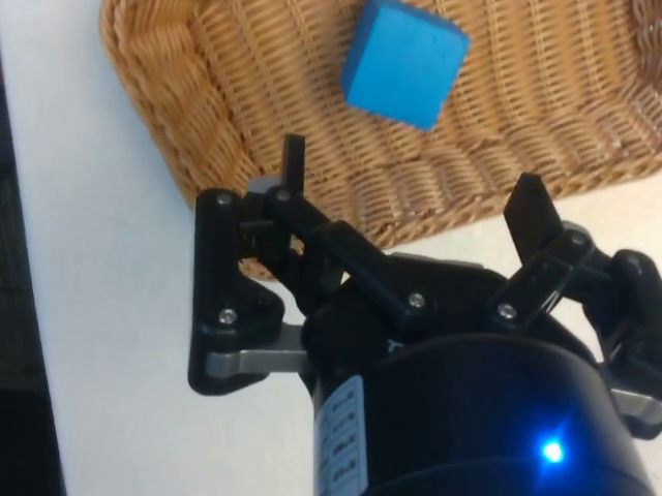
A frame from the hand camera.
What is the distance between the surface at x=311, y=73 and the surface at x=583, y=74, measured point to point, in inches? 6 inches
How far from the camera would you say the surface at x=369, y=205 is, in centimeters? 39 centimeters
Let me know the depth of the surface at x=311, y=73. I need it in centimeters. 37 centimeters
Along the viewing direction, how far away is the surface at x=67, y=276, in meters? 0.45 meters
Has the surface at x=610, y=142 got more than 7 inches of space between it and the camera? yep
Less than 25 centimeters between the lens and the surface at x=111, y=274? nope
